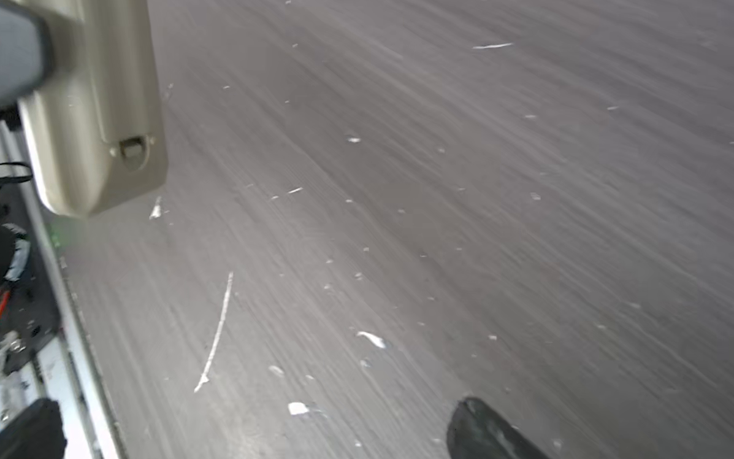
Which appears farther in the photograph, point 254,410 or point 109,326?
point 109,326

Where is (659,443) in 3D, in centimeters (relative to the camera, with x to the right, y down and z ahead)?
(12.6, 8.8, 23.9)

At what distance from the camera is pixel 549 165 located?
28.8 cm

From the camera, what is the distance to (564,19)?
1.050 ft

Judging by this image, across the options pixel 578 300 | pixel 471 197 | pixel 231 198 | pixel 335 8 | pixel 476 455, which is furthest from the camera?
pixel 335 8

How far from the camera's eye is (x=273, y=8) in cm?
38.2

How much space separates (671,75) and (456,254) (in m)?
0.16

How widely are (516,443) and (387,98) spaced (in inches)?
10.66

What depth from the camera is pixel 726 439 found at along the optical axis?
23.7 centimetres

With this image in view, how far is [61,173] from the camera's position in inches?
4.17

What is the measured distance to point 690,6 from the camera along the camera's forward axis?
308mm

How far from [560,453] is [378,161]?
17.9cm

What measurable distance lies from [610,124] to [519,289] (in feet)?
0.37

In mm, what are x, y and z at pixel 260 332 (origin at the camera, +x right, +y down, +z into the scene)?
(-74, 66, 281)

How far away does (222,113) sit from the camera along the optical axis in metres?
0.35

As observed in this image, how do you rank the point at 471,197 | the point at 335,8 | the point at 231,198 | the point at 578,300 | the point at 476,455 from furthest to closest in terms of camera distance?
the point at 335,8 > the point at 231,198 > the point at 471,197 > the point at 578,300 > the point at 476,455

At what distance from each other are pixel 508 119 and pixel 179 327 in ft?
0.88

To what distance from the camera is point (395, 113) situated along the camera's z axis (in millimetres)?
319

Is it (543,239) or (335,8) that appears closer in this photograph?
(543,239)

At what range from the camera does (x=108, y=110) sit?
0.11 meters

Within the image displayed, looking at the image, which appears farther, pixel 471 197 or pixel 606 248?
pixel 471 197

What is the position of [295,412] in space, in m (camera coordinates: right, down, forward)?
(-0.046, 0.104, 0.262)

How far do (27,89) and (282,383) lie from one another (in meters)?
0.22
